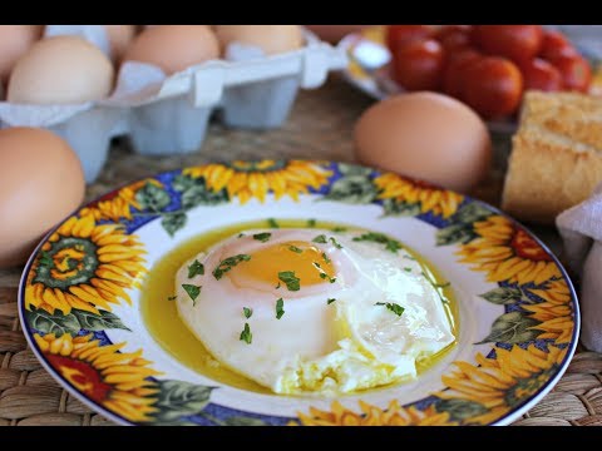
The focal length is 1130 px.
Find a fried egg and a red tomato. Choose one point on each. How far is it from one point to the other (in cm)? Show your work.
Fried egg: at (314, 308), depth ≈ 38.2 cm
Red tomato: at (509, 40), depth ≈ 56.6 cm
Gap across the image ≈ 15.7 cm
Depth gap = 56.6 - 38.2 = 18.4 cm
Distance = sqrt(gap across the image^2 + depth gap^2) = sqrt(15.7^2 + 18.4^2) = 24.2 cm
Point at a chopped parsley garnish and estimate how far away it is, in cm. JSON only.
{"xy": [381, 241], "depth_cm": 44.5}
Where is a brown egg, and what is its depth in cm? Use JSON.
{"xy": [425, 139], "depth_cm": 48.4}
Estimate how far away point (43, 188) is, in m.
0.427
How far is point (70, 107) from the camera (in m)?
0.463
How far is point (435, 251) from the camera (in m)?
0.445
